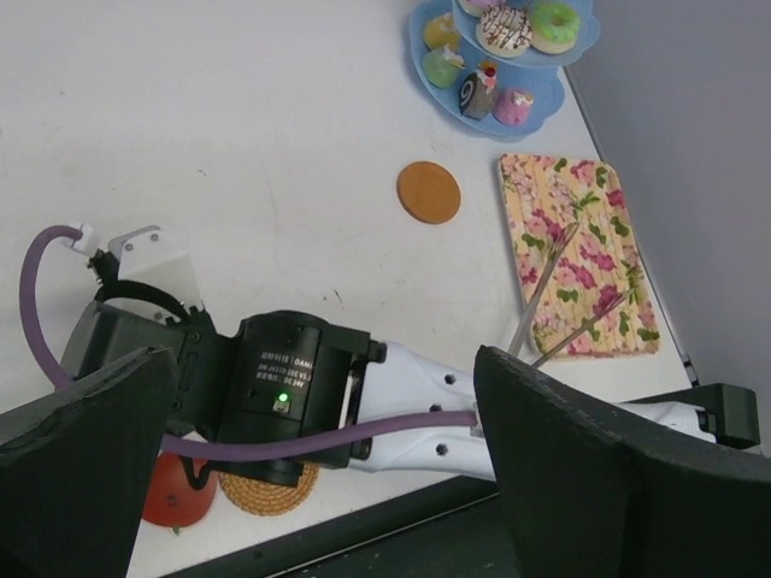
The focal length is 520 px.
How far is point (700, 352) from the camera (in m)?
0.752
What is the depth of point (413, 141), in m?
0.715
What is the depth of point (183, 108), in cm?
62.9
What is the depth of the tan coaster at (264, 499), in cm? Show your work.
True size ≈ 8.9 cm
Opposite edges: (227, 496), (313, 487)
Size in pixels = √((313 − 227)² + (496 − 487)²) = 86 px
Distance from the camera = focal length × true size ÷ size in pixels = 520 × 8.9 ÷ 86 = 53.8 cm
